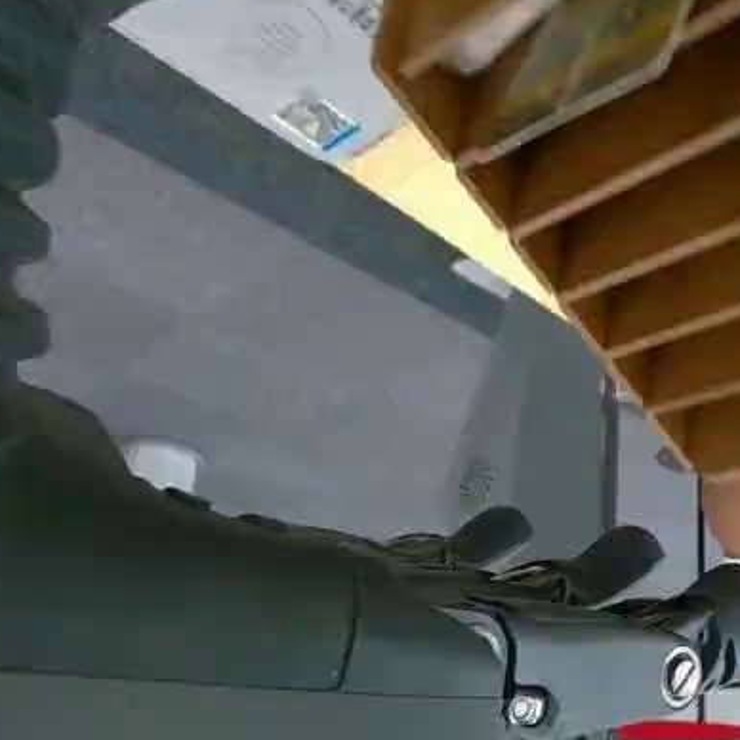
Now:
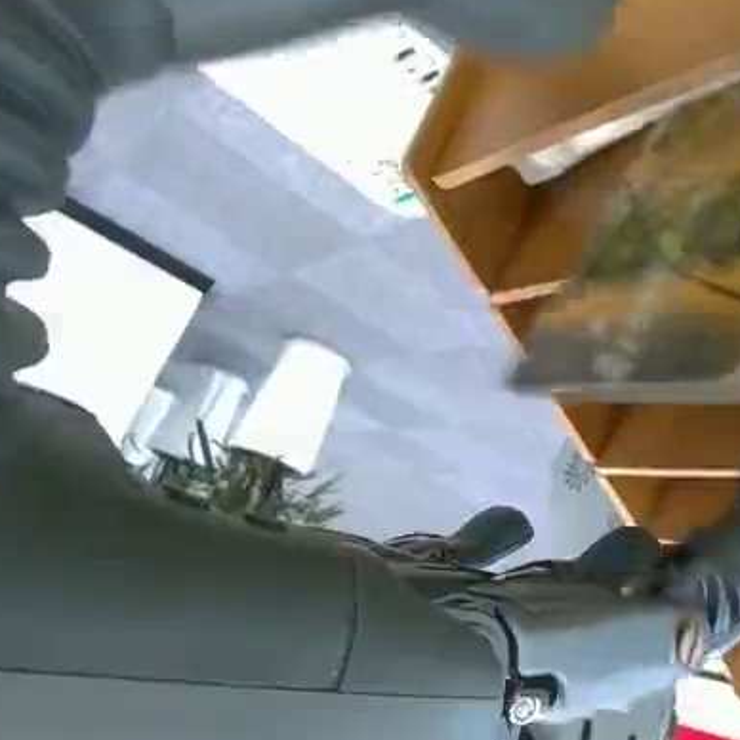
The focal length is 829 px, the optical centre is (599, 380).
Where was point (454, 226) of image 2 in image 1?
[418, 111]
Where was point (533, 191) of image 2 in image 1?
[467, 86]
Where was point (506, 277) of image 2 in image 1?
[462, 151]
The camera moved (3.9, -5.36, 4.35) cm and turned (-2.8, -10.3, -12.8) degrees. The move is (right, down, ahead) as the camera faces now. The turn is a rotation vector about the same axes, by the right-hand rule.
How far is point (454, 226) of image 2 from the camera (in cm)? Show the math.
Same point in image 1: (418, 111)
Lens distortion: small
Without the rotation = (418, 111) rotated by (2.8, 10.3, 12.8) degrees = (635, 53)
Disparity in x = 635 - 454 = 181 px
Pixels from centre = 635 - 599 = 36 px
Depth = (focal length × move right - pixels from centre × move ahead) / disparity = (829 × 3.9 - 36 × 4.35) / 181 = (3233.1 - 156.6) / 181 = 3076.5 / 181 = 17.0 cm
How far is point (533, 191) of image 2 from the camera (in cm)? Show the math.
Same point in image 1: (467, 86)
Lens distortion: small
Without the rotation = (467, 86) rotated by (2.8, 10.3, 12.8) degrees = (689, 36)
Disparity in x = 689 - 533 = 156 px
Pixels from centre = 689 - 599 = 90 px
Depth = (focal length × move right - pixels from centre × move ahead) / disparity = (829 × 3.9 - 90 × 4.35) / 156 = (3233.1 - 391.5) / 156 = 2841.6 / 156 = 18.2 cm
